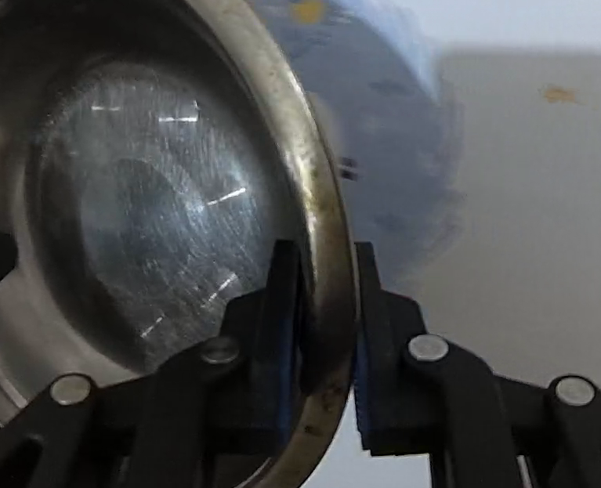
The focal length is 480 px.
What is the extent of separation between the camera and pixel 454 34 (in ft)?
0.544

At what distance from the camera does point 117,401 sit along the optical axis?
7.3 centimetres

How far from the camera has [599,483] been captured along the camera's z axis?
1.92 inches

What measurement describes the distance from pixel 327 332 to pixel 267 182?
0.057 m

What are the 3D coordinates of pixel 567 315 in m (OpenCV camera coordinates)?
(0.105, 0.034, 0.172)

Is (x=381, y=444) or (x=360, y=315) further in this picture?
(x=360, y=315)

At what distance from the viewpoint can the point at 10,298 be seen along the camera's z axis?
172mm

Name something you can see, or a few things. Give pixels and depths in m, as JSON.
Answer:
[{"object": "steel bowl", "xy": [122, 144], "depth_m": 0.152}]

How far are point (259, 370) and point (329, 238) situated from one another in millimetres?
27

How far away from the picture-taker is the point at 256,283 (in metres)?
0.149

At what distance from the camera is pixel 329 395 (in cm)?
9.5

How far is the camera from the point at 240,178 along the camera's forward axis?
5.50 inches

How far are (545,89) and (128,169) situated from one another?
6.12 inches

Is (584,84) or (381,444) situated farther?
(584,84)

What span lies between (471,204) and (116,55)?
13.8 centimetres

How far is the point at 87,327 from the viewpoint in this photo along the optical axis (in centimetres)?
17.6

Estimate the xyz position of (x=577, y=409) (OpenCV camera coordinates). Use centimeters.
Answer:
(4.1, 2.8, 6.3)

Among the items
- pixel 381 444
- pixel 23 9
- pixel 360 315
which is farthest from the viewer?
pixel 23 9
